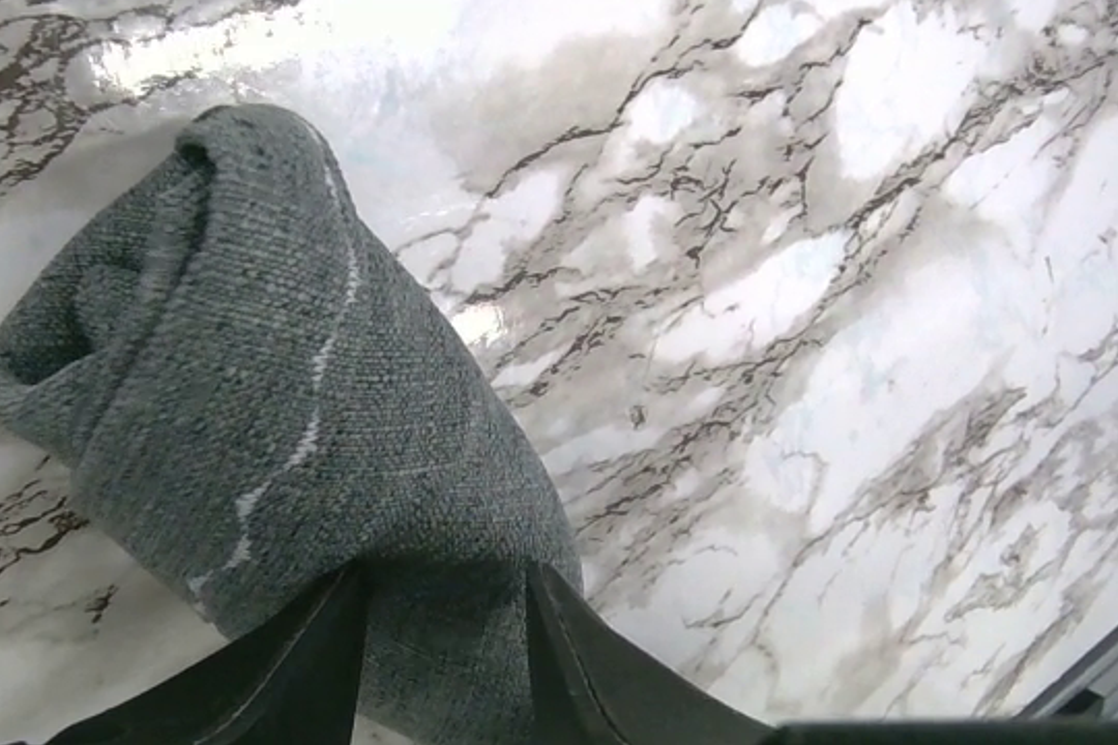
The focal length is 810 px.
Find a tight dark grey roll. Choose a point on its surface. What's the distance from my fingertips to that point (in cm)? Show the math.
Where the fingertips would meet: at (442, 580), depth ≈ 14.9 cm
Tight dark grey roll: at (261, 406), depth ≈ 11.5 cm
Forward = object depth − fingertip depth = 11.5 − 14.9 = -3.4 cm
Right of the fingertips ≈ -2.4 cm
Down from the fingertips ≈ -2.9 cm
Total distance = √(forward² + right² + down²) = √((-3.4)² + (-2.4)² + (-2.9)²) = 5.1 cm
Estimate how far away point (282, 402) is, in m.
0.12
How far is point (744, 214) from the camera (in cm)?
20.8
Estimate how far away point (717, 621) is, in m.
0.26
